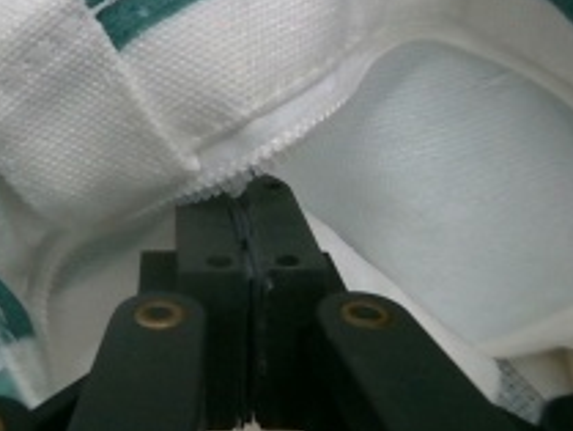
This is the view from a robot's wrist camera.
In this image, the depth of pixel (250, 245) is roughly 8.9 centimeters.
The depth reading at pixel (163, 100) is 9.3 centimeters.
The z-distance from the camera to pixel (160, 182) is 10.1 centimeters.
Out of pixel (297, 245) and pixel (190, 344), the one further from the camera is pixel (297, 245).
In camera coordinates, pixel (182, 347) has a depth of 6.6 centimeters.
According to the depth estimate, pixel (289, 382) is 8.4 centimeters from the camera.
